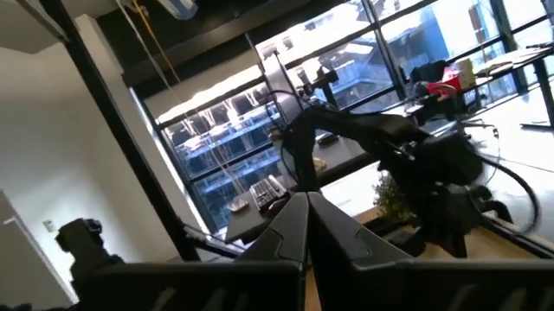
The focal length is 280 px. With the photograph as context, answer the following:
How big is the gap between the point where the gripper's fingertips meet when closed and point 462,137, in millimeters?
427

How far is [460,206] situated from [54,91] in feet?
12.175

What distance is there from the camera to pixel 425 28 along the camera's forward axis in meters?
3.446

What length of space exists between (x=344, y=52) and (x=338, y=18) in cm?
39.8

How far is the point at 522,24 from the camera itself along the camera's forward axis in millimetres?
3442

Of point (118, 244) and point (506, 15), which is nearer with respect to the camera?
point (118, 244)

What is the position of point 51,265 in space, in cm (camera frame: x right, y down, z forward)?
(-185.3, 88.2, 222.3)

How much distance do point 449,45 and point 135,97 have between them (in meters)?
3.901

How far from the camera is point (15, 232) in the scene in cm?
211.5

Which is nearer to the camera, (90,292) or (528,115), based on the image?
(90,292)

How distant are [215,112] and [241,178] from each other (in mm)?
892

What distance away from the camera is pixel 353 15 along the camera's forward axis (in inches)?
132.65

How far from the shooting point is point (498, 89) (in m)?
3.400

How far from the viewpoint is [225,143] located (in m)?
3.554

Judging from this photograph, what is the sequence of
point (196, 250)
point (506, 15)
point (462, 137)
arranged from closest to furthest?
point (462, 137)
point (196, 250)
point (506, 15)

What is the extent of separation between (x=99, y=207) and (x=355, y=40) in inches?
137.09

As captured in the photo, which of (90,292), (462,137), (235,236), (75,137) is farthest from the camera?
(75,137)

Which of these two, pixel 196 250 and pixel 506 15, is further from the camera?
pixel 506 15

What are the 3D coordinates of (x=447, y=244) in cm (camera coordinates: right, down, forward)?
(27.1, 14.5, 45.6)

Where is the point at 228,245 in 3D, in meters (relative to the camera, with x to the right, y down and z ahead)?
(-0.162, 0.272, 0.843)

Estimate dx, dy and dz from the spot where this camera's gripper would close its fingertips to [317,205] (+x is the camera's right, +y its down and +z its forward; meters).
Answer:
(0.001, -0.002, -0.018)

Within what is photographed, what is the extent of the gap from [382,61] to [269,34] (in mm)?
1432

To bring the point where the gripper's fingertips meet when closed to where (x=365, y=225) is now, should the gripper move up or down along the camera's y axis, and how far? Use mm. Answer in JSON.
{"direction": "down", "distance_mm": 200}

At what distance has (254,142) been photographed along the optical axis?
3.566 meters

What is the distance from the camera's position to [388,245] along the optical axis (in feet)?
0.216

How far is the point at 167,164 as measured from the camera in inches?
133.27

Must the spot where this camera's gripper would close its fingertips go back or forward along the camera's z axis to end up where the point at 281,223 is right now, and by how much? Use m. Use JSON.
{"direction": "back", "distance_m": 0.032}
